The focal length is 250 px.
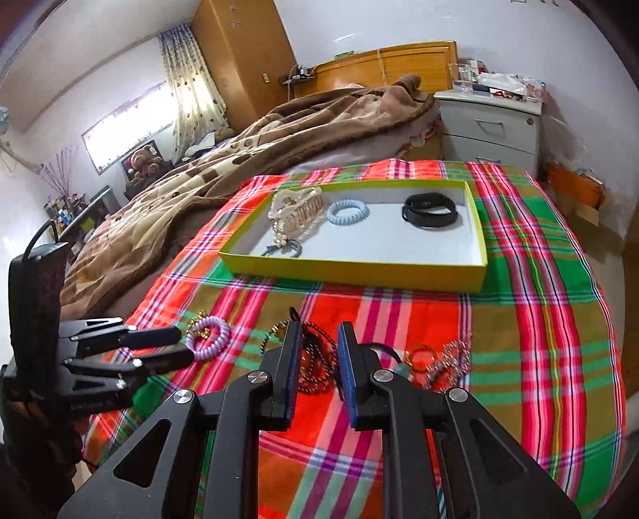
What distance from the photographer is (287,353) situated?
9.4cm

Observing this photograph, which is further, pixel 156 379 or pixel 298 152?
pixel 298 152

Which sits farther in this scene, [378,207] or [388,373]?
[378,207]

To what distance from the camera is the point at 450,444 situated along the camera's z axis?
0.165ft

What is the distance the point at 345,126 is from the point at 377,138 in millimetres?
106

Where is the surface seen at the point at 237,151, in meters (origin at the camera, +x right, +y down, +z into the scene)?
(-0.394, -0.572, 1.067)

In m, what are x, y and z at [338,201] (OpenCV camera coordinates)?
(0.028, -0.091, 0.331)

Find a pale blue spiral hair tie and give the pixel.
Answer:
(348,212)

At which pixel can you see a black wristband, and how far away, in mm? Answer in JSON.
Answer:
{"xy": [429, 206], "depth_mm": 275}

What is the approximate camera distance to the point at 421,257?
0.226 m

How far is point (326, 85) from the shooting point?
4.860 ft

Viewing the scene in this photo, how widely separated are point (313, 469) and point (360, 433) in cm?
4.0

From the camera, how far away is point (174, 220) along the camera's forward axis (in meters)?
0.511

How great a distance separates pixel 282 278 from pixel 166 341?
137 mm

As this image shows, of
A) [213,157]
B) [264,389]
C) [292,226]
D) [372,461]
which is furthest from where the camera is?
[213,157]

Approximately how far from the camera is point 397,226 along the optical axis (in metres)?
0.270

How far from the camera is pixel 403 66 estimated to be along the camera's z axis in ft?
3.100

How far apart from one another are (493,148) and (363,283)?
0.820m

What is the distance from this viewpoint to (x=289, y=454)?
0.129 metres

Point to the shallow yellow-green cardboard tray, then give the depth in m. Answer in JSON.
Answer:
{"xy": [360, 276], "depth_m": 0.212}
